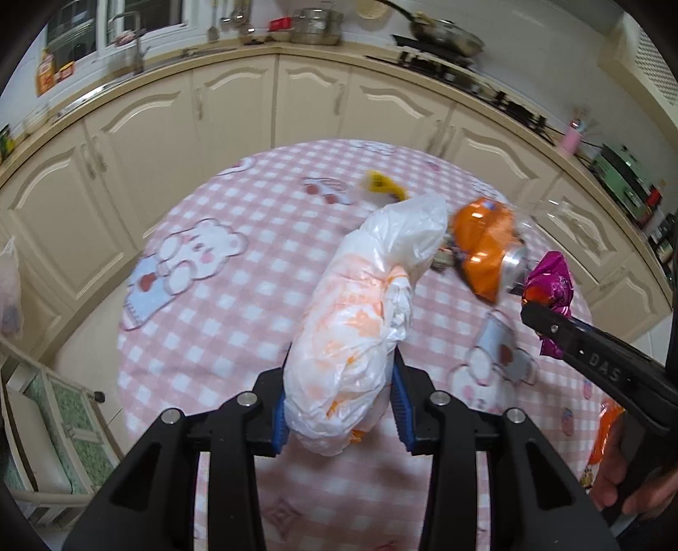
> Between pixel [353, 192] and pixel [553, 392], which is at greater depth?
Pixel [353, 192]
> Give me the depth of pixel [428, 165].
14.3 inches
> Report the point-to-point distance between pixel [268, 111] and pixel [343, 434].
52.4 inches
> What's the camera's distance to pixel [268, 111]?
40.1 inches
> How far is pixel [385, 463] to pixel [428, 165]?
15.4 inches
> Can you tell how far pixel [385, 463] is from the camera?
5.5 inches
